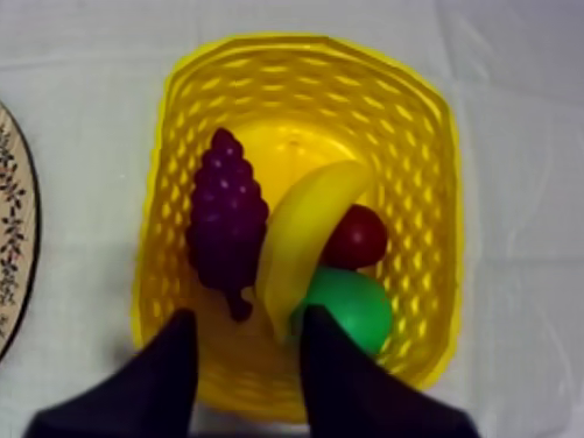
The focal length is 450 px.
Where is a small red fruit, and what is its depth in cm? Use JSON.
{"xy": [356, 245], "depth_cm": 28.1}
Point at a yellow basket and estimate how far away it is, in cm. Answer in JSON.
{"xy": [321, 104], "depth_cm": 32.4}
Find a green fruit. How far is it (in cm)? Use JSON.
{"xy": [353, 297], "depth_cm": 27.3}
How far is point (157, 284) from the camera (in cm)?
24.2
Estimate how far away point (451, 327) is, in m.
0.228
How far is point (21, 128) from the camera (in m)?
0.331
